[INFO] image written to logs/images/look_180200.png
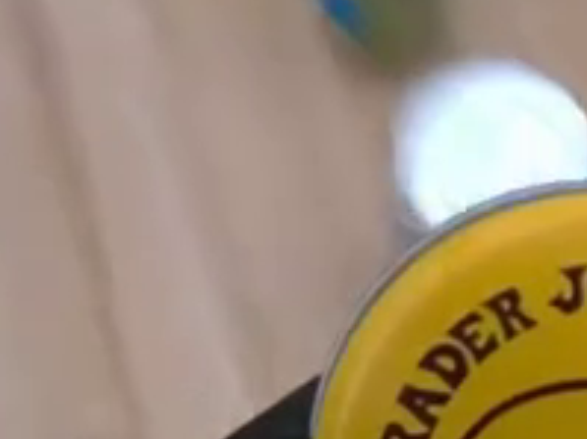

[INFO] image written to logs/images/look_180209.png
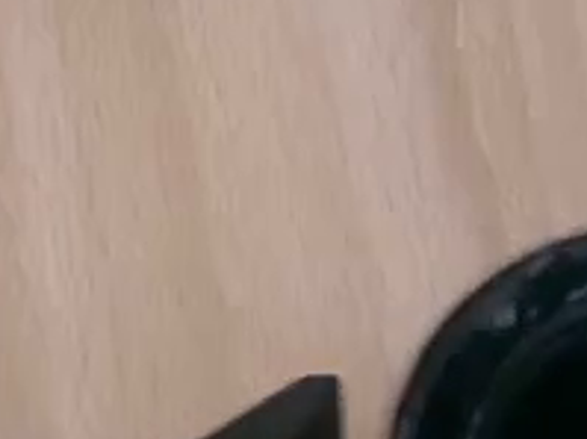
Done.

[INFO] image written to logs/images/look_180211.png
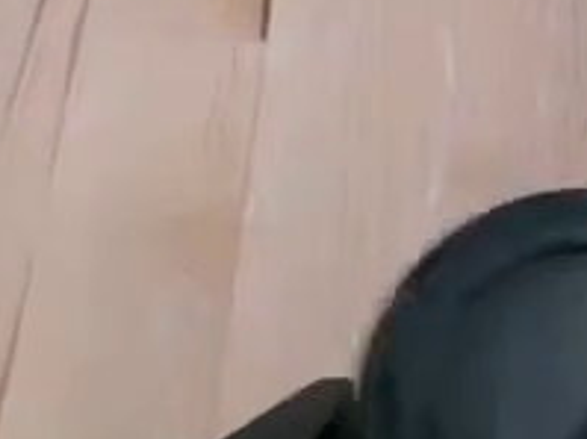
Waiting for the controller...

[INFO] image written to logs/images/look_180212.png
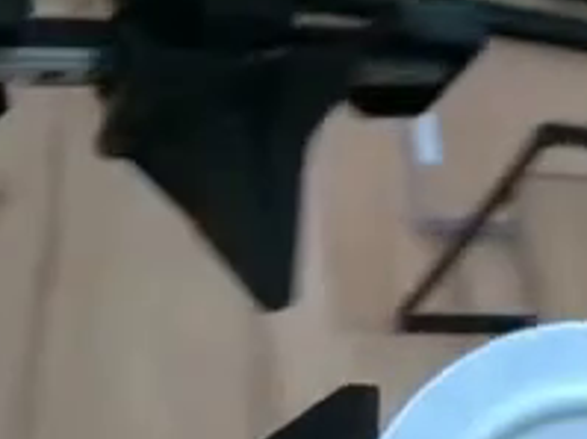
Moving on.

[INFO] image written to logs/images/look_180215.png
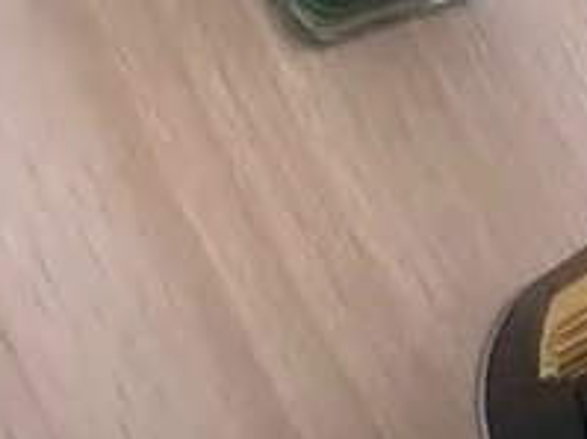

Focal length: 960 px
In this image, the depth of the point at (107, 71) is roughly 13.8 cm.
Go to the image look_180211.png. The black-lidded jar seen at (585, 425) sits 7.8 cm from the camera.
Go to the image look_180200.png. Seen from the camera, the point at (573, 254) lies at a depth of 7.3 cm.
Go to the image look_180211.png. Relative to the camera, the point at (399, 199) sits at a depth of 20.7 cm.
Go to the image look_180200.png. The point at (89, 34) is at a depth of 52.5 cm.
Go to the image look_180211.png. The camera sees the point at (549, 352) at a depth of 8.1 cm.
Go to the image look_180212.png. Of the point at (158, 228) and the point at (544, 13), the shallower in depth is the point at (158, 228).
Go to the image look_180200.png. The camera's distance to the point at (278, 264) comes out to 48.0 cm.
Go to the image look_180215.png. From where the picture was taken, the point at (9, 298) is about 12.3 cm away.
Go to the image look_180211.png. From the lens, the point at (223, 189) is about 21.6 cm away.
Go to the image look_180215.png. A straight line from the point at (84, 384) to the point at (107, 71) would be 4.4 cm long.
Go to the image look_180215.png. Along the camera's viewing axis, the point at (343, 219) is 13.8 cm out.
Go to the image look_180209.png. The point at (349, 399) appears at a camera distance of 17.4 cm.
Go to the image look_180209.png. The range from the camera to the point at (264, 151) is 18.8 cm.
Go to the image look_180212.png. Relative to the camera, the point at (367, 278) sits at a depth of 52.1 cm.
